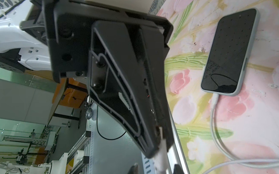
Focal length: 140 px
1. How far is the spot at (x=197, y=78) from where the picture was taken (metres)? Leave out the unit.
0.308
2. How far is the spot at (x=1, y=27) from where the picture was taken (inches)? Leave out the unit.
10.3
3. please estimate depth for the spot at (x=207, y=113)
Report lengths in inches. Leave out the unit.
10.4
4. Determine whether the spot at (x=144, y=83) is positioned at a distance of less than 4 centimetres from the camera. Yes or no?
no
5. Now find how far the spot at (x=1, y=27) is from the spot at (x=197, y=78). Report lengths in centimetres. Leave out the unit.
36.4
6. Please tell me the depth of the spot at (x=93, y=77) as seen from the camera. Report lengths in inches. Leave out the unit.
4.7
